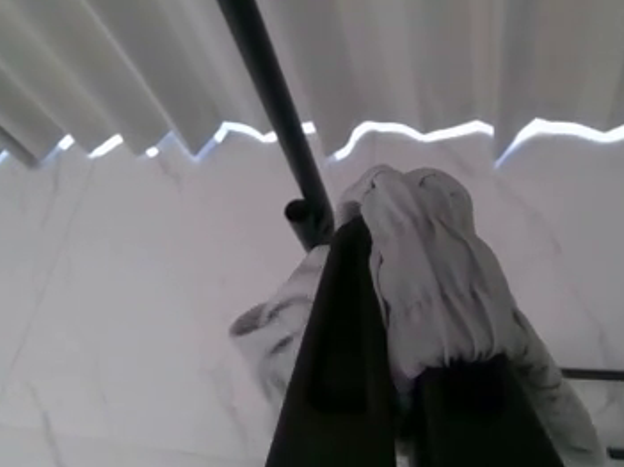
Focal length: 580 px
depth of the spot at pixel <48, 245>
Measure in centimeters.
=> 155.9 centimeters
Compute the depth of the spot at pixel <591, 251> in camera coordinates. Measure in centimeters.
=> 119.9 centimeters
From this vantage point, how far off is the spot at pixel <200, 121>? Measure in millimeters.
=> 1542 millimeters
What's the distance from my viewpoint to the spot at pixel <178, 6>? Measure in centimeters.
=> 121.9 centimeters
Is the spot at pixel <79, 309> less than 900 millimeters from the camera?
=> no
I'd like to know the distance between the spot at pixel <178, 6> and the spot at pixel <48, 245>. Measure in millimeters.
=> 746 millimeters
